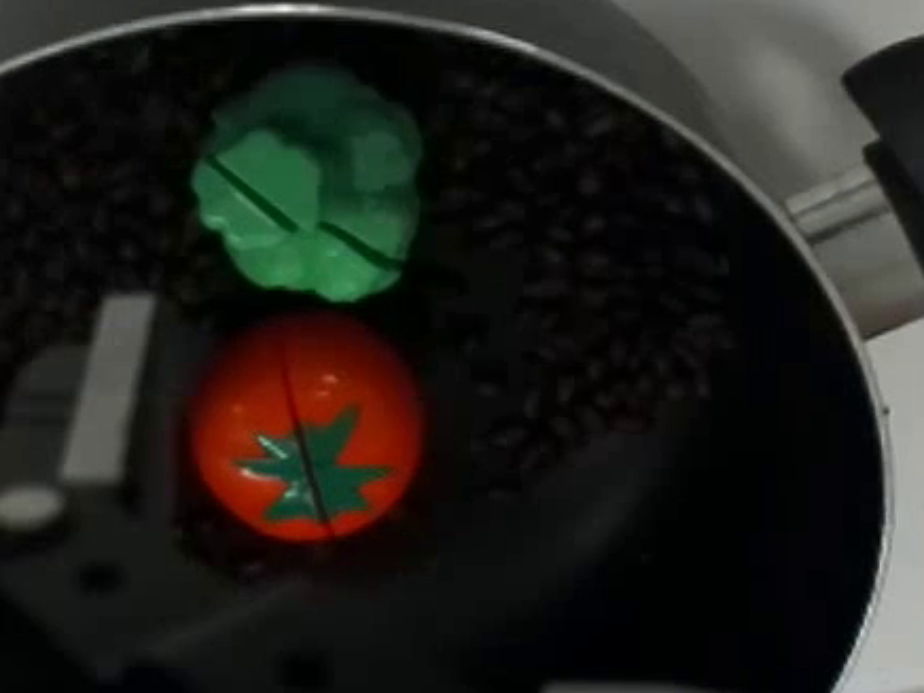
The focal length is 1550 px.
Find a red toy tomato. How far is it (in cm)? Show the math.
Location: (306, 416)
Edges: (226, 345), (389, 509)
Span in pixels = sqrt((389 - 226)**2 + (509 - 345)**2) = 231 px
True span ~ 5.7 cm
Depth = focal length * true span / span in pixels = 1550 * 5.7 / 231 = 38.2 cm
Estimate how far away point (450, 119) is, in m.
0.373
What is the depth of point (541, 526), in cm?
42.8
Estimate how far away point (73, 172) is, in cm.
38.5
